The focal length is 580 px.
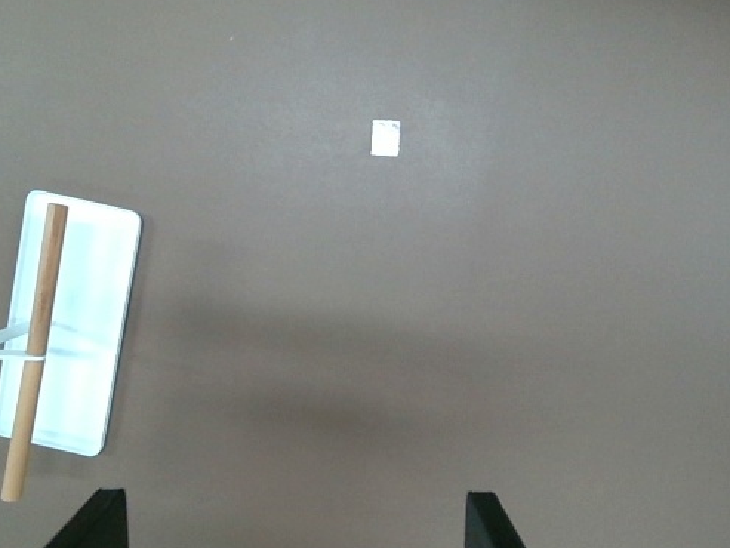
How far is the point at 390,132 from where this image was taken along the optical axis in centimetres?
51.2

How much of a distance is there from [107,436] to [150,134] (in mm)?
286

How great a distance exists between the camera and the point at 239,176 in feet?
1.676

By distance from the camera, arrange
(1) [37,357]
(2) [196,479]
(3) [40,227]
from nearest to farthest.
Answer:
(1) [37,357]
(3) [40,227]
(2) [196,479]

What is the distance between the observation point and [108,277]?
1.679 ft

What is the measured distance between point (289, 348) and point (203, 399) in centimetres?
9.5

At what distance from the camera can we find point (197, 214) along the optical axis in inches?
20.18

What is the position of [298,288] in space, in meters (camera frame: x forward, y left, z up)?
(0.523, 0.061, -0.013)

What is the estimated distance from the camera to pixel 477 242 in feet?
1.719

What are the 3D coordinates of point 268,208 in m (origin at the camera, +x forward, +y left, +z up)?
(0.515, 0.087, 0.059)

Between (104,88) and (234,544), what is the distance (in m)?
0.444

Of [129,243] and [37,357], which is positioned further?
[129,243]

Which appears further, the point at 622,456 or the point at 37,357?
the point at 622,456

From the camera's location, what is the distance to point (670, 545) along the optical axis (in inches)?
22.08

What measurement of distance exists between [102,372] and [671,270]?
1.740 feet

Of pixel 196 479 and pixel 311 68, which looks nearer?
pixel 311 68

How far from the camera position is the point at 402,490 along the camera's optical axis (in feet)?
1.792

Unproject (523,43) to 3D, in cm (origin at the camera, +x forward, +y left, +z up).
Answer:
(50.9, -13.7, 20.0)

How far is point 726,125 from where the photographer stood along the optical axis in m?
0.521

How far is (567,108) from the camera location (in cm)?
51.5

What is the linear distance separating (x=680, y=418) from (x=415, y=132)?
1.192 feet

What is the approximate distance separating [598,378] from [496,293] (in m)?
0.126

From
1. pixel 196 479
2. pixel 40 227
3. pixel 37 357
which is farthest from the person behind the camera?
pixel 196 479
